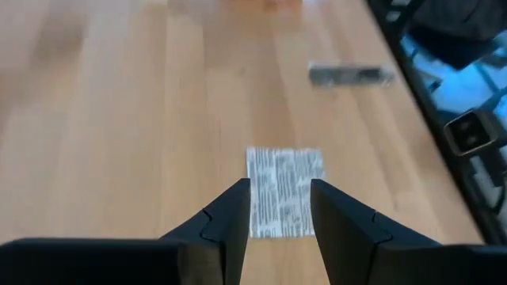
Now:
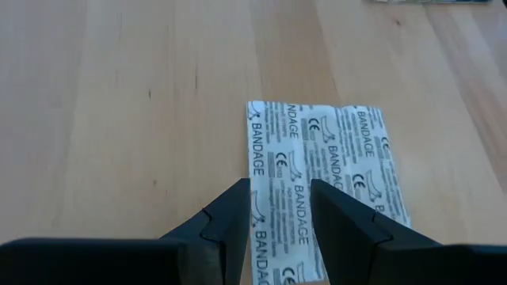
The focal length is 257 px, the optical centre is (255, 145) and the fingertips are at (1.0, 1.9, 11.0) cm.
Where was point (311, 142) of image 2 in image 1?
[280, 169]
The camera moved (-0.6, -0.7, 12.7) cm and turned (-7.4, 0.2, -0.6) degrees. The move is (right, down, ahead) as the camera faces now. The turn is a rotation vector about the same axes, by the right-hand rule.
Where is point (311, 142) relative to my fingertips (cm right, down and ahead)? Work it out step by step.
In image 1: (280, 169)
Lens distortion: small
With the camera's turn undone = (280, 169) rotated by (7.4, -0.2, 0.6) degrees = (279, 136)
Parallax in x = 279 − 311 = -32 px
Pixels from centre = 279 − 255 = 24 px
Depth = (focal length × move right − pixels from centre × move ahead) ÷ parallax = (257 × (-0.6) − 24 × 12.7) ÷ (-32) = (-154.2 − 304.8) ÷ (-32) = -459 ÷ (-32) = 14.3 cm
Right of the camera = (x − centre x) × depth ÷ focal length = (311 − 255) × 14.3 ÷ 257 = 3.1 cm
Down from the camera = (y − centre y) × depth ÷ focal length = (142 − 145) × 14.3 ÷ 257 = -0.2 cm
Offset = (right, down, depth) − fingertips = (3.1, -0.2, 14.3) − (1.0, 1.9, 11.0) = (2.1, -2.1, 3.3) cm
If I closed now, would that point be between the fingertips? no
